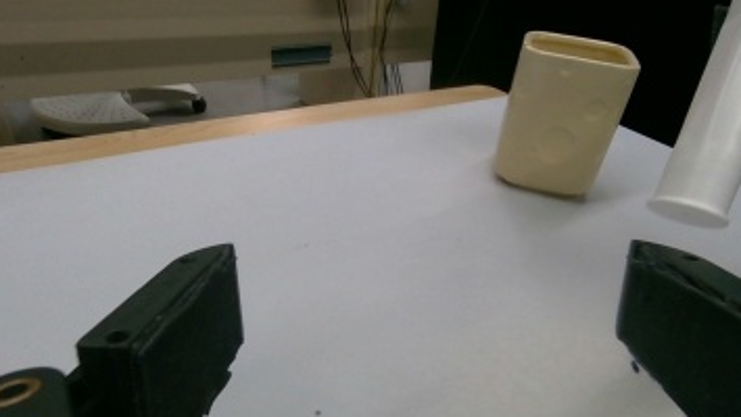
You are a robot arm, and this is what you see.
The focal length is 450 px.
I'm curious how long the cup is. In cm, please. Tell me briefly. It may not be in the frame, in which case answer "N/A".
Around 13.1 centimetres long.
